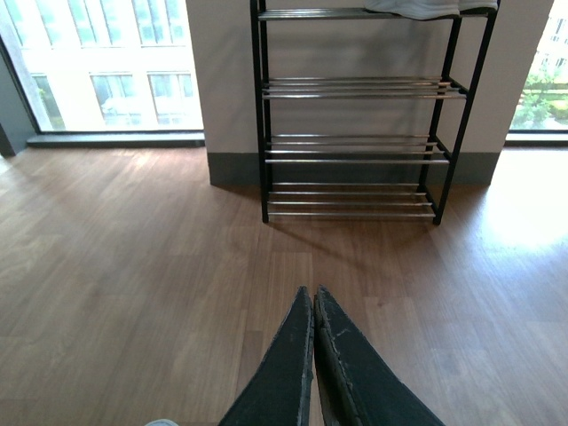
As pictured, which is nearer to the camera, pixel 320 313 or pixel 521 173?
pixel 320 313

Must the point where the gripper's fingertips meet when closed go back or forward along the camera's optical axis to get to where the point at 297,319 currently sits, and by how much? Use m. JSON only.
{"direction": "back", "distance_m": 0.021}

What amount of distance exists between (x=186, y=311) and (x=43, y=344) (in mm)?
279

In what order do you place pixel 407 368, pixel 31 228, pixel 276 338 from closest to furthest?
pixel 276 338 < pixel 407 368 < pixel 31 228

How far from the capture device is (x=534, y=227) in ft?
3.324

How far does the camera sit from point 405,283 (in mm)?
819

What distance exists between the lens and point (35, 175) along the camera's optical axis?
1.340 metres

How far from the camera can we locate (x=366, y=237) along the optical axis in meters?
0.979

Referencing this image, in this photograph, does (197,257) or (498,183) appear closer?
(197,257)

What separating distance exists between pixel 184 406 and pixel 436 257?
2.203 ft

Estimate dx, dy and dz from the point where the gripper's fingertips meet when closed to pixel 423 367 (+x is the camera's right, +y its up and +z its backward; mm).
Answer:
(244, -250, -534)

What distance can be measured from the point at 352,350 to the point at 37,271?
1.020m

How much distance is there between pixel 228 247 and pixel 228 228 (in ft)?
0.296

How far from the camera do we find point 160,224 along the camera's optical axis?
1039 mm

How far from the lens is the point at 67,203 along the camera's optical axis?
1.151m

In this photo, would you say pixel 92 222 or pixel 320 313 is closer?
pixel 320 313

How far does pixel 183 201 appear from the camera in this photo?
3.788ft

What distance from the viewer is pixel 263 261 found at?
889mm

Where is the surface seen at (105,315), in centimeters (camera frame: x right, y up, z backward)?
(-38.3, -21.1, -75.1)

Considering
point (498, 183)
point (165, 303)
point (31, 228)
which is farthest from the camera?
point (498, 183)

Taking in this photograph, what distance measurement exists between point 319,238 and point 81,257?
0.629 m

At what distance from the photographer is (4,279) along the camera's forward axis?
84.6 centimetres

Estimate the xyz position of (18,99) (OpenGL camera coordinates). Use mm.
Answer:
(-1161, 512, -1527)

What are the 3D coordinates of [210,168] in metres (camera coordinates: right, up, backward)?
(-0.256, 0.171, -1.230)

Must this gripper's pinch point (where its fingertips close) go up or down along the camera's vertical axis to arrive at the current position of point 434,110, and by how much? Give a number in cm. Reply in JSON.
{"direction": "up", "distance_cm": 35.5}

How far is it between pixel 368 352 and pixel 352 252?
2.839 feet

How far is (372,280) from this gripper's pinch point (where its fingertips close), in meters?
0.763
